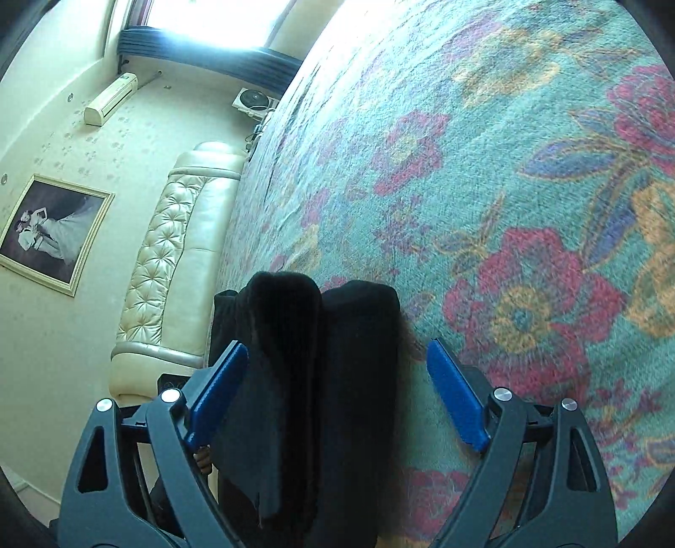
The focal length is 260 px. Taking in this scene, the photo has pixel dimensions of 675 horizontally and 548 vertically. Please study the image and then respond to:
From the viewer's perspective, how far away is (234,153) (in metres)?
1.74

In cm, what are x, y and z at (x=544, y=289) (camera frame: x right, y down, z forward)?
(7.9, 0.6, 7.7)

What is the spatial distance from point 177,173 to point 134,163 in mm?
601

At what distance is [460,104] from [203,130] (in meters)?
2.67

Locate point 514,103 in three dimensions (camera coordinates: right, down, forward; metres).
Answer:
(0.092, -0.089, 0.091)

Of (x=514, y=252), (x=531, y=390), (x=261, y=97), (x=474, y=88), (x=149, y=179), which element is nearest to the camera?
(x=531, y=390)

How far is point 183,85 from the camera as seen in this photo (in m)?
2.06

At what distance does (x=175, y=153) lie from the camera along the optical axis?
5.867 feet

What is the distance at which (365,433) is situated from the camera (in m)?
0.12

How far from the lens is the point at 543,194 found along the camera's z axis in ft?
0.26

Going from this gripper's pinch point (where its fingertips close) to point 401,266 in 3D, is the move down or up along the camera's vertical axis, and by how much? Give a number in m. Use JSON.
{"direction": "up", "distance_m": 0.041}

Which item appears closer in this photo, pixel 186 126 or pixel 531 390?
pixel 531 390

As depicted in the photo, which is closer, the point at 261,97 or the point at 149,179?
the point at 149,179

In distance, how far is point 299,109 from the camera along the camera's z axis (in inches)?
23.74

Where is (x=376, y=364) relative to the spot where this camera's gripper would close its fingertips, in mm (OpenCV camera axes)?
(19, 11, 1)

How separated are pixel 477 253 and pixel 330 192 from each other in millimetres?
184

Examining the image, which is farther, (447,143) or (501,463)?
(447,143)

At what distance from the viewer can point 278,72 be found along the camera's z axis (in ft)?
6.85

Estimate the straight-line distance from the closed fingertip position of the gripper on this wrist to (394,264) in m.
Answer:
0.06

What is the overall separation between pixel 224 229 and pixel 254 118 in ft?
4.85

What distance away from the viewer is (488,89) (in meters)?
0.10

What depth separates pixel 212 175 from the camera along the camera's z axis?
159.7 centimetres

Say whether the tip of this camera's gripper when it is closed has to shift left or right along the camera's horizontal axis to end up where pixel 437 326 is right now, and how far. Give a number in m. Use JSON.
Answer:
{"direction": "right", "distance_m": 0.047}

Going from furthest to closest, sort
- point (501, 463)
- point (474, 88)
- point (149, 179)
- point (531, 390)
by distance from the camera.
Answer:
point (149, 179), point (474, 88), point (531, 390), point (501, 463)

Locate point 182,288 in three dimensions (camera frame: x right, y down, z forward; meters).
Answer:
(-0.852, 0.073, 1.255)

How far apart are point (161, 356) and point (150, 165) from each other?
1.62 metres

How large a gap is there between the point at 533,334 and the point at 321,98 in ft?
1.69
